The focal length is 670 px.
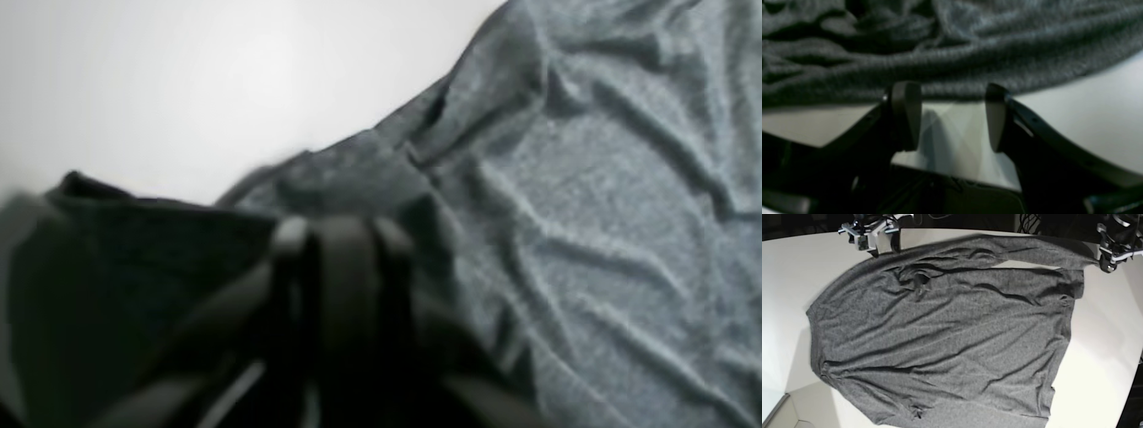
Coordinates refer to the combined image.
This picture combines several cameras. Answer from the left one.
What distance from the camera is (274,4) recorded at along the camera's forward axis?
0.24 meters

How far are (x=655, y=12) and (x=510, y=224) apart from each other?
15.9 centimetres

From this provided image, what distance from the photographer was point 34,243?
0.18m

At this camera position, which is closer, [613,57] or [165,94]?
[165,94]

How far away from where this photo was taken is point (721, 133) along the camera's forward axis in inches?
17.16

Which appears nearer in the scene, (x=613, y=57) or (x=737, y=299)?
(x=613, y=57)

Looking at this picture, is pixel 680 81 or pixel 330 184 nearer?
pixel 330 184

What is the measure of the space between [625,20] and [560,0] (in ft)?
0.17

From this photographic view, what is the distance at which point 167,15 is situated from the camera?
0.689ft

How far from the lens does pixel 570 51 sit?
345mm

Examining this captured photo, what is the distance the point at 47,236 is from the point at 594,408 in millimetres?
272

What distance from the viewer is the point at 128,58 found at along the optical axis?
20.0cm

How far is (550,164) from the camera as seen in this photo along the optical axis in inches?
13.01

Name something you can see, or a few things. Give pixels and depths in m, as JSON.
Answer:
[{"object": "shirt", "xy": [633, 220], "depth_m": 0.378}]

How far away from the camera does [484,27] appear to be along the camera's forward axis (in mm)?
306

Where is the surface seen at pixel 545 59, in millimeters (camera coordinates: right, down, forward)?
(70, -66, 308)

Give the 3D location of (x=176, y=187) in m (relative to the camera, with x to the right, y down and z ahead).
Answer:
(-0.064, -0.008, 0.206)

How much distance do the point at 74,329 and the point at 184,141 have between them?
0.07m
